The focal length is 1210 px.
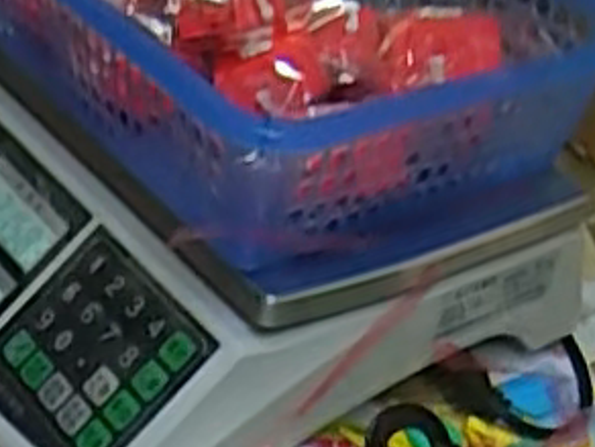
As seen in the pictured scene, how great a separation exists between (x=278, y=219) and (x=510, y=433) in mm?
189

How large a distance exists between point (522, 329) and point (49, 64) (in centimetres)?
25.1

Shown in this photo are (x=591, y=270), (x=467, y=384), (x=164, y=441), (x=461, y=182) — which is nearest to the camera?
(x=164, y=441)

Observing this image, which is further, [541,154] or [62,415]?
[541,154]

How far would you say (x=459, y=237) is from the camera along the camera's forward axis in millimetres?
512

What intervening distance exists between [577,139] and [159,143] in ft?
1.20

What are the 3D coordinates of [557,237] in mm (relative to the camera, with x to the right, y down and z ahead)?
(117, 6, 556)

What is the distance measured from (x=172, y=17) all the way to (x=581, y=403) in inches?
10.75

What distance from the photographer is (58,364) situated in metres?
0.49

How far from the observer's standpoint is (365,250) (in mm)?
480

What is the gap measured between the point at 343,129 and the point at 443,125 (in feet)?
0.19

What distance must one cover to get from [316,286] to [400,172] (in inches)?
2.15

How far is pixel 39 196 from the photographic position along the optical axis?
1.742ft

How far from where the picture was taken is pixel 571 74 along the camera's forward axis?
490 mm

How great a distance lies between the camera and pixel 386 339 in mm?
507

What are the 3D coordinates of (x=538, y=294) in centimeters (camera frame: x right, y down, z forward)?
(11.2, 3.3, 57.5)

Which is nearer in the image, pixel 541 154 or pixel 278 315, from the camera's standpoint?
pixel 278 315

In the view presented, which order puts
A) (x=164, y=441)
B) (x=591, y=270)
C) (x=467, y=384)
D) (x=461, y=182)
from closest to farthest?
(x=164, y=441) < (x=461, y=182) < (x=467, y=384) < (x=591, y=270)

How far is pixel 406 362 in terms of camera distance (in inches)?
20.63

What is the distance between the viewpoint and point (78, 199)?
20.62 inches

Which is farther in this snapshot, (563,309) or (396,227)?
(563,309)

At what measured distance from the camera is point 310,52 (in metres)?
0.53

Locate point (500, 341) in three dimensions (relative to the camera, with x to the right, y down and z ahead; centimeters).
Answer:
(9.5, 5.5, 57.8)
